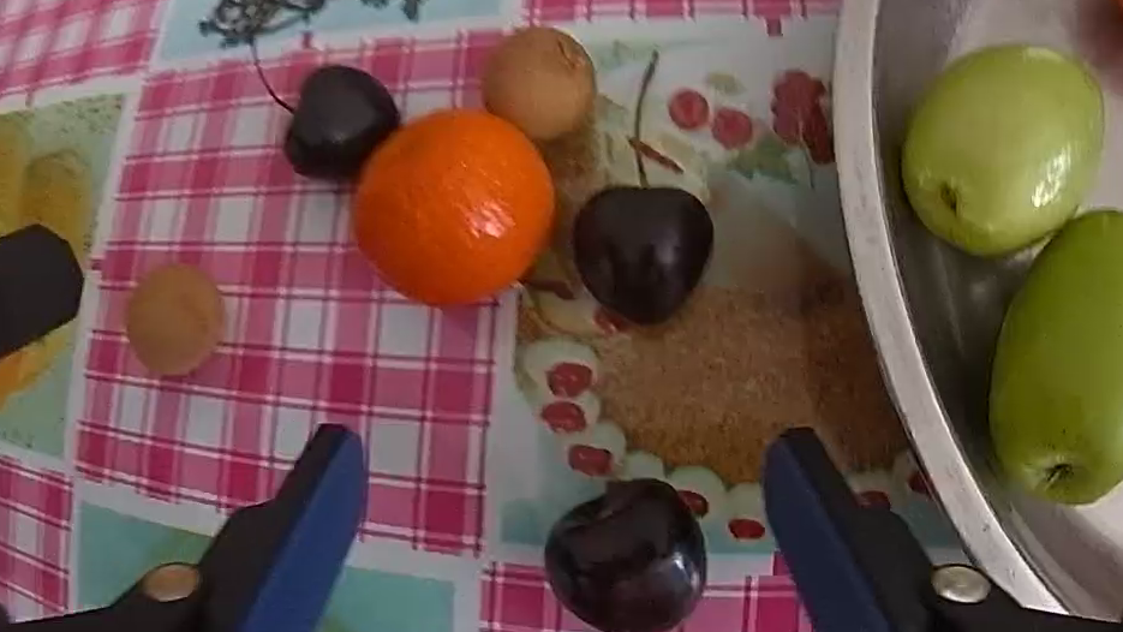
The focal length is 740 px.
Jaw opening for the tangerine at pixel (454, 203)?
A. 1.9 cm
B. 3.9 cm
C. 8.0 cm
B
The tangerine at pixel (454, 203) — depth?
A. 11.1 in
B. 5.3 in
B
